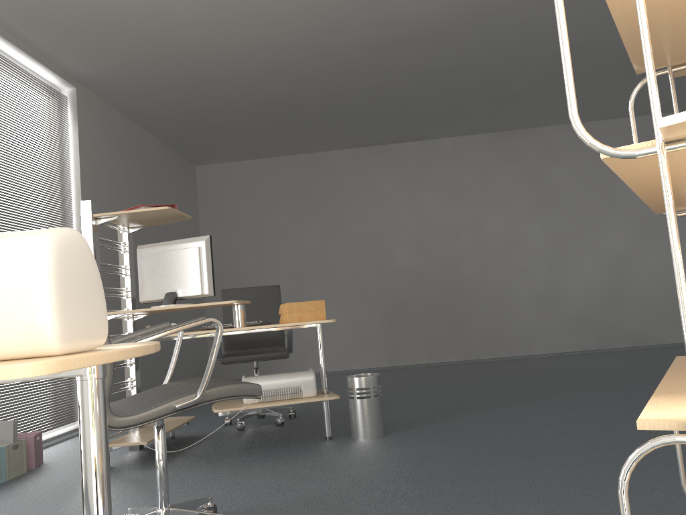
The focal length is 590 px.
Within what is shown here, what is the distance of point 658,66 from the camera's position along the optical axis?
101 cm

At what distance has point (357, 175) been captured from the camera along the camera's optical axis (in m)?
8.05

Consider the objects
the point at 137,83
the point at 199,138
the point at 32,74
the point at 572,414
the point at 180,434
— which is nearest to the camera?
the point at 572,414

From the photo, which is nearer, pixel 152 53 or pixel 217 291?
pixel 152 53

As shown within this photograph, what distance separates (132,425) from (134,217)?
2025mm

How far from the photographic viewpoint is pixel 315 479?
9.10 feet

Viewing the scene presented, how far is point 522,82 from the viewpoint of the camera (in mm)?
6191

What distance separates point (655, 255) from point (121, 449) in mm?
6715

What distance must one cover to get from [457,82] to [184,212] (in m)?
3.78

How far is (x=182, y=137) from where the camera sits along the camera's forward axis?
7004mm

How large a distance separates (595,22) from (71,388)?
526 cm

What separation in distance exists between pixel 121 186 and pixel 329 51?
8.14 feet

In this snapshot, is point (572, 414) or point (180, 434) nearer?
point (572, 414)

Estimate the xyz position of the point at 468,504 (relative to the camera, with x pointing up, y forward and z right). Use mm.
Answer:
(-931, 2241, 474)

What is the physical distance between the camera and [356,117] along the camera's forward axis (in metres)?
6.82

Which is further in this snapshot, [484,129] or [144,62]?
[484,129]

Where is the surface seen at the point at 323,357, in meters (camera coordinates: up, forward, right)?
(-0.62, 3.69, -0.12)

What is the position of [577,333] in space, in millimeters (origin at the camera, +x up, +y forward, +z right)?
(-974, 7611, 3008)

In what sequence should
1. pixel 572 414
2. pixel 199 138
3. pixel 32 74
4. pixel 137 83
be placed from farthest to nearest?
pixel 199 138 → pixel 137 83 → pixel 32 74 → pixel 572 414

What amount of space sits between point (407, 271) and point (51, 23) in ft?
16.5

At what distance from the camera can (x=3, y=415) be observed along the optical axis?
13.0 feet

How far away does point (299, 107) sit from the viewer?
6351mm

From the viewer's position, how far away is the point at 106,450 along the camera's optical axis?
0.94 metres
